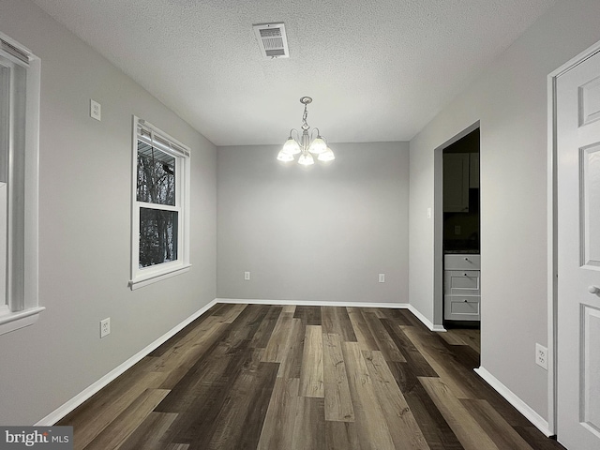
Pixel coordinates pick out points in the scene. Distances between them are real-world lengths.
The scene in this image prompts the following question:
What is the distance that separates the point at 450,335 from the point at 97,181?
372 cm

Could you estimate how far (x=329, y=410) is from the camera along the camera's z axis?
2059 millimetres

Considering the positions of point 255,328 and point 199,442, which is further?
point 255,328

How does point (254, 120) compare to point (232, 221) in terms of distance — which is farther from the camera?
point (232, 221)

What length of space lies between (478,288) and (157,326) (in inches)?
142

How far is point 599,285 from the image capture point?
1.53 metres

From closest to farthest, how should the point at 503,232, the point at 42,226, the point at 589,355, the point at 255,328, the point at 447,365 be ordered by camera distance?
the point at 589,355
the point at 42,226
the point at 503,232
the point at 447,365
the point at 255,328

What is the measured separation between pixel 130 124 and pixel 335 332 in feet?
9.53

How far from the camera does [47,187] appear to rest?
191cm

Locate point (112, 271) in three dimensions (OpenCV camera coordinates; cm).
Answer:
(-147, 37, 255)

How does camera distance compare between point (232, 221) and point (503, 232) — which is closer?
point (503, 232)

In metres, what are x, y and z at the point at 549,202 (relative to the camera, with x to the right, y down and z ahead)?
(1.41, -0.13, 1.83)

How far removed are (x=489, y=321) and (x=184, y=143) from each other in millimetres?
3599

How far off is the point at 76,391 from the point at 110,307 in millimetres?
589

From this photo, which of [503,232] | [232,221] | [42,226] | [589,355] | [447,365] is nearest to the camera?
[589,355]

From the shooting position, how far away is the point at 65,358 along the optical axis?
6.67 ft

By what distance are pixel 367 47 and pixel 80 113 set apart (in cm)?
202

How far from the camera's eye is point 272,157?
5004 millimetres

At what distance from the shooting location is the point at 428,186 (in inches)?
154

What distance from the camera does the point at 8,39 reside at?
165 cm

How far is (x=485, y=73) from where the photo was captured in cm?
256

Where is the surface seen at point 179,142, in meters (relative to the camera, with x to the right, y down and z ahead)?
(-1.38, -0.94, 3.73)

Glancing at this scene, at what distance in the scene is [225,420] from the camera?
1941 millimetres
